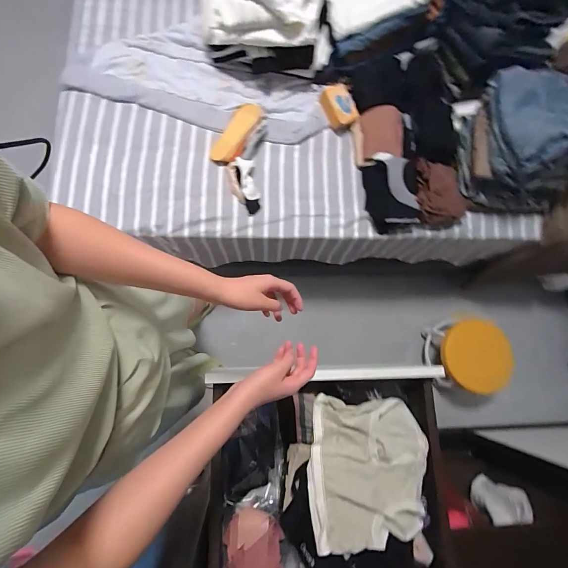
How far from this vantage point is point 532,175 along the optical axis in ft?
2.724

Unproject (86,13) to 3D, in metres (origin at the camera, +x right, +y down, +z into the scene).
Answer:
(-0.653, -0.891, 1.022)

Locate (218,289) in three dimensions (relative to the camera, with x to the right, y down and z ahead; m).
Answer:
(-0.085, 0.006, 0.417)

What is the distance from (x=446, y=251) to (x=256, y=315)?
74.0cm

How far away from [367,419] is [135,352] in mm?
458

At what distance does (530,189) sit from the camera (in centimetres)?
87.0

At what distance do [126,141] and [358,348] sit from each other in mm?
1096

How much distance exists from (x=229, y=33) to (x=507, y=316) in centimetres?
160.4

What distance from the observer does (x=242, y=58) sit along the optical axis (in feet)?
3.065

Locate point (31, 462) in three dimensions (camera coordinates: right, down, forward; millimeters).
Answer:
(-169, 119, 220)

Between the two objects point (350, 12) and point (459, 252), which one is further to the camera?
point (459, 252)

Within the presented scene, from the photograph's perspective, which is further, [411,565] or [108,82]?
[108,82]

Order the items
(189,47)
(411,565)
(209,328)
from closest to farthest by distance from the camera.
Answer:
(411,565) < (189,47) < (209,328)

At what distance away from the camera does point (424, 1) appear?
864mm

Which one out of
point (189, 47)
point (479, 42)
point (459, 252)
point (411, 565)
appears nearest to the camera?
point (411, 565)

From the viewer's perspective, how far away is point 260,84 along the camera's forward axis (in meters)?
0.981

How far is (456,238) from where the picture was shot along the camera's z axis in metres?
0.988

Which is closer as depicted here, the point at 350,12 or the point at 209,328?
the point at 350,12

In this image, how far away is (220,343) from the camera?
1.276m

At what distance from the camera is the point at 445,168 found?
927mm

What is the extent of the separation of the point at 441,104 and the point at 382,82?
20.0 centimetres

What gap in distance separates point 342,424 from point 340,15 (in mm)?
1084

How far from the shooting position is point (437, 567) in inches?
26.74
